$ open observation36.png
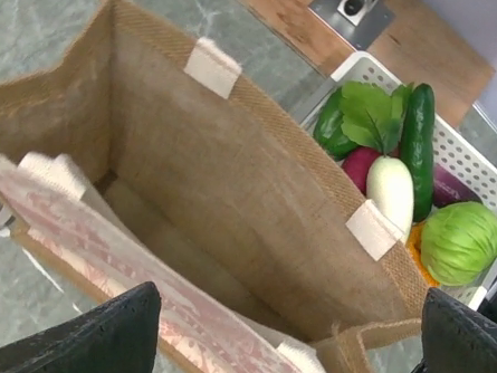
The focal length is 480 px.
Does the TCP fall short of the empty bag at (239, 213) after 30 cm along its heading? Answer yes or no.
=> no
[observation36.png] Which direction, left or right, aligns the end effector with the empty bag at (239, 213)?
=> left
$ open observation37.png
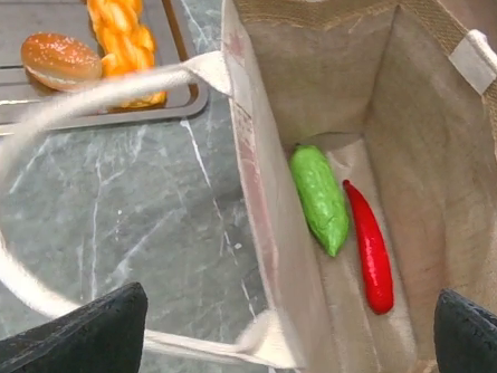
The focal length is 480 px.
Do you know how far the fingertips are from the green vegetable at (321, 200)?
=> 31.9 cm
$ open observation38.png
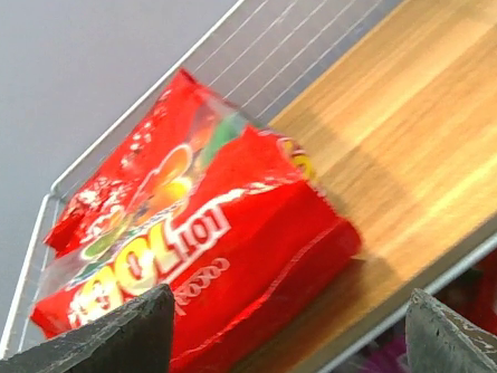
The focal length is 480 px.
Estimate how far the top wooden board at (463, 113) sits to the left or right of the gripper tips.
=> right: 7.4 cm
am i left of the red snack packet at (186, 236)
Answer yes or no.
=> no
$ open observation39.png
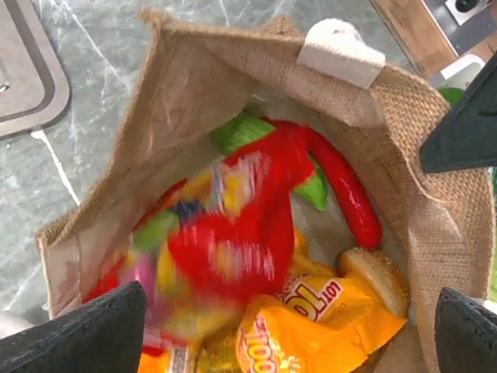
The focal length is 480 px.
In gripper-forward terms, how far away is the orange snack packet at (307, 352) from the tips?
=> 6.0 cm
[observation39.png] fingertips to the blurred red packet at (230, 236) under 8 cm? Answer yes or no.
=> no
